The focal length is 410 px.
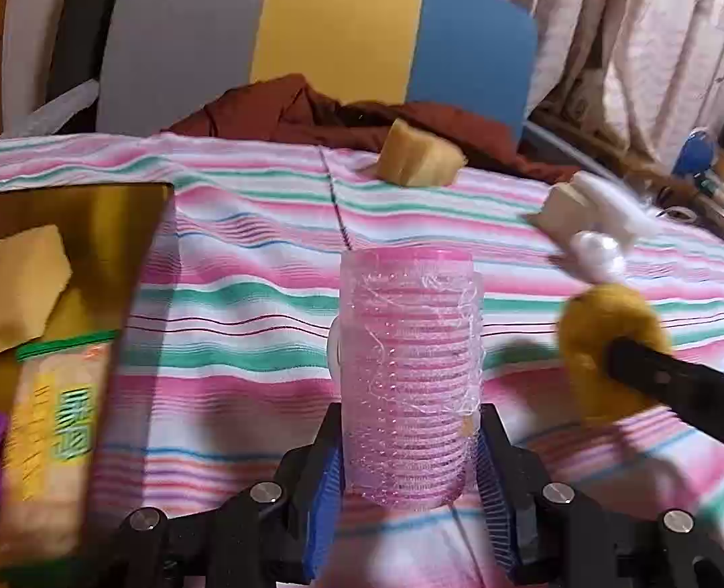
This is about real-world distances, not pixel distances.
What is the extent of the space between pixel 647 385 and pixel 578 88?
4.639 ft

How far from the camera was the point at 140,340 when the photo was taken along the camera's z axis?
13.7 cm

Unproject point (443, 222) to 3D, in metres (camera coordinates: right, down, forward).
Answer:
(0.067, -0.060, 0.337)

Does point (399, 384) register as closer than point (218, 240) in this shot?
Yes

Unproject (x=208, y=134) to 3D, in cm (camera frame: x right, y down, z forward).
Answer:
(-21.1, -21.4, 50.0)

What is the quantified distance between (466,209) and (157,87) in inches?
31.53

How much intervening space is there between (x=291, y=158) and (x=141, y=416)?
1.041 ft

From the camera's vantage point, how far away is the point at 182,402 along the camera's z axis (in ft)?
0.521

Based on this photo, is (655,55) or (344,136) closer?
(344,136)

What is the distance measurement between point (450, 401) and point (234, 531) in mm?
55

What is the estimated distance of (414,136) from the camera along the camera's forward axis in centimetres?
36.3

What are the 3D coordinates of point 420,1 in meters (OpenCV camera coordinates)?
(0.121, -0.723, 0.824)

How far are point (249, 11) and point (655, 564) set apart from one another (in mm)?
1029

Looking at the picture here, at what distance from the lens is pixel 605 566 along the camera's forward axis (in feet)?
0.152

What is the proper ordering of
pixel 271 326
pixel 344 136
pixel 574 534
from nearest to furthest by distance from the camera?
pixel 574 534, pixel 271 326, pixel 344 136

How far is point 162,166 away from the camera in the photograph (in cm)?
31.9

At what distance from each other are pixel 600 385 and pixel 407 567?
0.412 ft

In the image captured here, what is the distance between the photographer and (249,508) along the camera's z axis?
0.071 m

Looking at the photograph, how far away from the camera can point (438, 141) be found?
38.0cm

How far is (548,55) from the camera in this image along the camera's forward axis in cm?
105.3

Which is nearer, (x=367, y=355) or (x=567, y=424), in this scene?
(x=367, y=355)

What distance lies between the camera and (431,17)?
848mm

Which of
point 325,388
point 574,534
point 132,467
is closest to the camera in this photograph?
point 574,534
